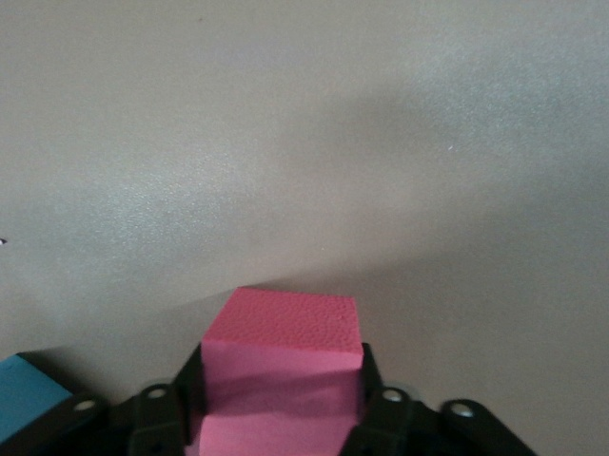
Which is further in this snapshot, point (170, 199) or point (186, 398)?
point (170, 199)

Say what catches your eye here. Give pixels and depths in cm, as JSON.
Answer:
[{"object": "pink block", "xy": [281, 367], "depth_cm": 13.6}]

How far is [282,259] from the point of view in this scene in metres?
0.185

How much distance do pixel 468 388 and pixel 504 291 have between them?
0.181 ft

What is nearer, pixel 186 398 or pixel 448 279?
pixel 186 398

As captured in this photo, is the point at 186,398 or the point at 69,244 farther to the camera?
the point at 69,244

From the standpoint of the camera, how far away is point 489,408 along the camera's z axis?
7.60 inches

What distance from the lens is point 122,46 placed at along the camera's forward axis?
0.170 m

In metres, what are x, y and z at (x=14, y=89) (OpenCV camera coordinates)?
(-0.142, -0.069, 0.177)

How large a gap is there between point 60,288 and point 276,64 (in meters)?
0.162

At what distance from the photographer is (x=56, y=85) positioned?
6.91 inches

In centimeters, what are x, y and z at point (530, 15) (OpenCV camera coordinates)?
(9.6, -9.4, 15.8)

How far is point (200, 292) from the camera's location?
7.51 inches

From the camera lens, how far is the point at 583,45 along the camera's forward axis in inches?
6.25

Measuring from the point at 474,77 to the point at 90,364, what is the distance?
0.245 m

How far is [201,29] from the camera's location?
0.548 feet

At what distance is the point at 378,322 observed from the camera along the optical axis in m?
0.188

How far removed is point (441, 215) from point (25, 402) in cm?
22.9
